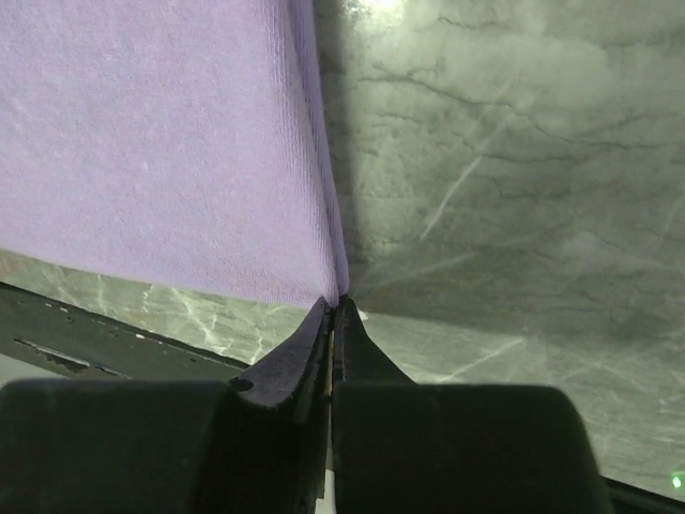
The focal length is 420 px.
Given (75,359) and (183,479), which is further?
(75,359)

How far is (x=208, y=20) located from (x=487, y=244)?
0.283 feet

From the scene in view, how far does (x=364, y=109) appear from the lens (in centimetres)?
9.7

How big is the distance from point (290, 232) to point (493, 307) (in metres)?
0.067

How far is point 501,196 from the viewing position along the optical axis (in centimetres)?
10.2

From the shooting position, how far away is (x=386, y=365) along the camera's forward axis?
0.285 ft

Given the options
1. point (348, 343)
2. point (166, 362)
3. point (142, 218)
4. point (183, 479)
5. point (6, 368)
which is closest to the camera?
point (183, 479)

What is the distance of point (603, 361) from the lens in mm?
134

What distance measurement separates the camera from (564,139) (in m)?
0.088

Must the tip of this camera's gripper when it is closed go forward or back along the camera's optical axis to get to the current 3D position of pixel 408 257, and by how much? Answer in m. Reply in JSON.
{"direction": "back", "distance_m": 0.022}

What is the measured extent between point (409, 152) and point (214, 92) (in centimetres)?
5.0

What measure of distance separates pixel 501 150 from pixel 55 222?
0.168 m

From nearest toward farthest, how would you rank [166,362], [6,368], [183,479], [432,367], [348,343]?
[183,479] → [348,343] → [432,367] → [166,362] → [6,368]

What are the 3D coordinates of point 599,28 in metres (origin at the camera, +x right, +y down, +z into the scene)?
(0.043, -0.039, 0.072)

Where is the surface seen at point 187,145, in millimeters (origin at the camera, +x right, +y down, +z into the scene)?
(-45, -31, 117)

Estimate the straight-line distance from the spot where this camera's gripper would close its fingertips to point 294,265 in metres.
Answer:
0.022

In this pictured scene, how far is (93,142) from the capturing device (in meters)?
0.127

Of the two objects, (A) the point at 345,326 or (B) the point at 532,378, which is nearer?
(A) the point at 345,326

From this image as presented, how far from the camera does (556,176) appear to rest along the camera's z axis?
0.309 ft

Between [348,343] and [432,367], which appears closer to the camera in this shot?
[348,343]

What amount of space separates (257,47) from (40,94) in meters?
0.075

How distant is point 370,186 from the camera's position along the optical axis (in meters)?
0.113

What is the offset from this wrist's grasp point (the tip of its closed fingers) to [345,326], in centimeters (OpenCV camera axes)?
(0.4, 0.1, -3.6)

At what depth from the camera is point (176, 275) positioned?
0.556 feet

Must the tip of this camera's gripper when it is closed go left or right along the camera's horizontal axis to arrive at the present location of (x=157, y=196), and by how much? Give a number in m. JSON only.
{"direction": "left", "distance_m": 0.058}

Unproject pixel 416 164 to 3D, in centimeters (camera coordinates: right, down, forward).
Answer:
(1.6, -2.2, 10.3)

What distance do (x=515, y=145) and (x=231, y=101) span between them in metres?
0.067
